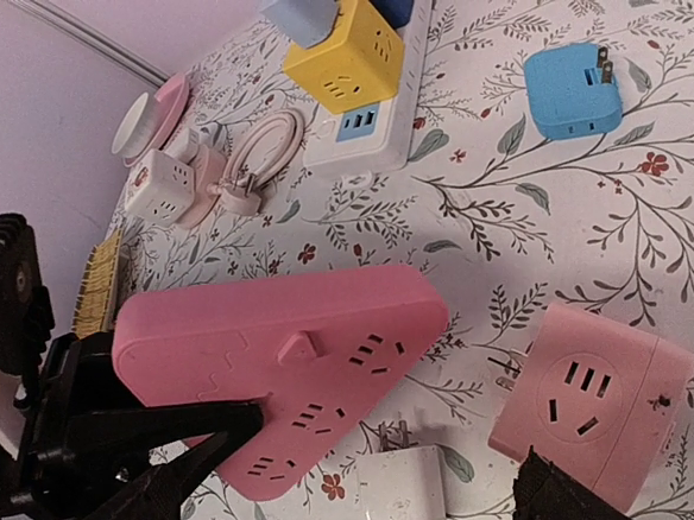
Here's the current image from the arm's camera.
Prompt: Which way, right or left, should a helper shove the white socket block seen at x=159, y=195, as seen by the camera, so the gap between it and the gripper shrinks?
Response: right

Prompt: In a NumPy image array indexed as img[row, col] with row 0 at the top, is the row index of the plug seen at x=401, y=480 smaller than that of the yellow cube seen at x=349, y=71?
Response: no

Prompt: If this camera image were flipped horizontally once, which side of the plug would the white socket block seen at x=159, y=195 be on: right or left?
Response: right

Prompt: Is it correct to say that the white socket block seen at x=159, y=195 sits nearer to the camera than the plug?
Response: no

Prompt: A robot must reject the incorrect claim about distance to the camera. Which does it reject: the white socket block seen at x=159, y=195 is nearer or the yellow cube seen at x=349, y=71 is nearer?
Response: the white socket block is nearer

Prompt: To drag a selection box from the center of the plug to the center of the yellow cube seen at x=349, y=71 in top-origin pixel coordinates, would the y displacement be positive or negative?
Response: negative

